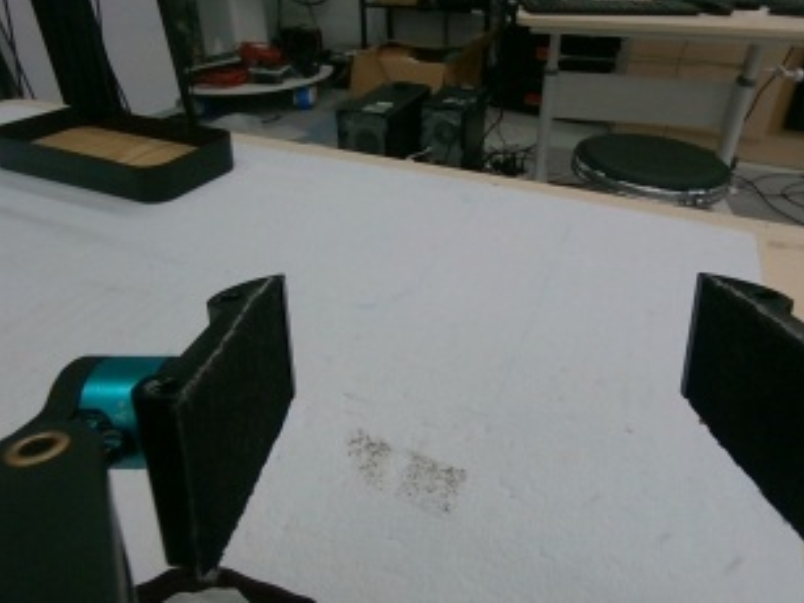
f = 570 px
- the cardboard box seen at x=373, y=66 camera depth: 106.8 in
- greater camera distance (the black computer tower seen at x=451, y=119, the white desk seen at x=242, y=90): the white desk
